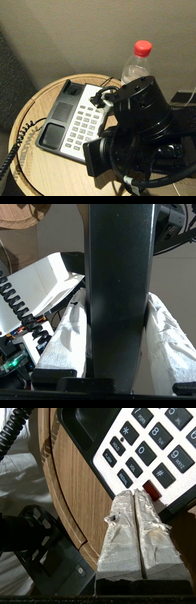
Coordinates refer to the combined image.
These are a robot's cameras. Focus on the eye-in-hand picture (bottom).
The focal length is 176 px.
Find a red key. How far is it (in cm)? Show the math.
Position in the image: (152, 490)
Endpoints: (145, 482), (158, 499)
Apparent size = √((158 - 145)² + (499 - 482)²) = 21 px
True size ≈ 1.5 cm
Distance = focal length × true size / apparent size = 176 × 1.5 / 21 = 12.6 cm
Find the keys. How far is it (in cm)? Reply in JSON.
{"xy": [174, 456], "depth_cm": 10.7}
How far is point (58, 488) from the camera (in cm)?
24.7
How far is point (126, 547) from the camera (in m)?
0.080
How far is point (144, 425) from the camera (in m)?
0.115
